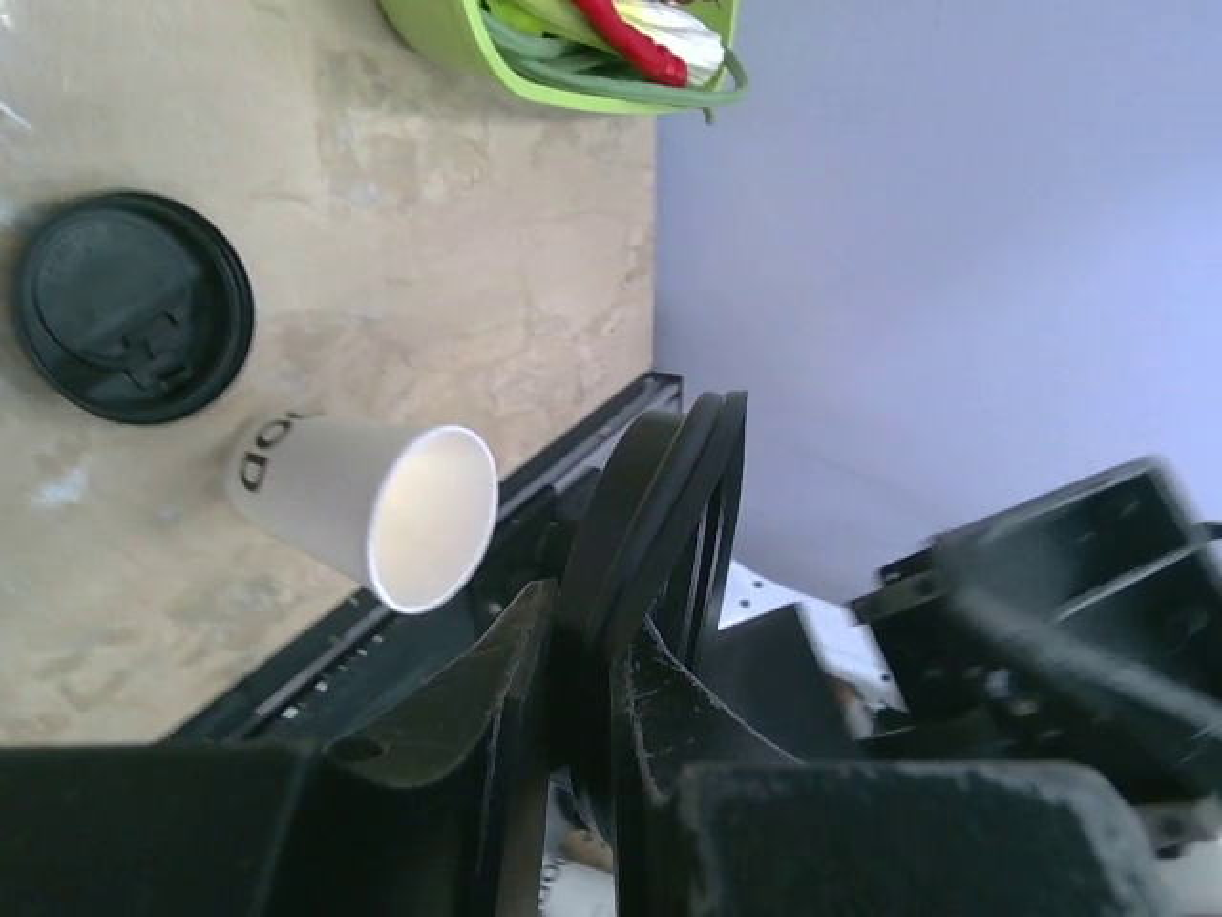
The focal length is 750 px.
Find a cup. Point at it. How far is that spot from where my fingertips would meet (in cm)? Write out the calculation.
Where the fingertips would meet: at (582, 587), depth: about 14.8 cm
Cup: at (392, 543), depth: about 36.7 cm
Forward = object depth - fingertip depth = 36.7 - 14.8 = 21.9 cm
Right of the fingertips: about -10.6 cm
Down from the fingertips: about 1.5 cm
Distance = sqrt(forward^2 + right^2 + down^2) = sqrt(21.9^2 + (-10.6)^2 + 1.5^2) = 24.4 cm
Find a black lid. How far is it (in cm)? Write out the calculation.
Pixel: (134, 297)
Opposite edges: (134, 193), (134, 423)
Size in pixels = 423 - 193 = 230 px
Real size: about 9.0 cm
Depth = focal length * real size / size in pixels = 750 * 9.0 / 230 = 29.3 cm
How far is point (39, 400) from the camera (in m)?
0.283
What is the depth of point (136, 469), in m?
0.323
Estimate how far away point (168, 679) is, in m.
0.359
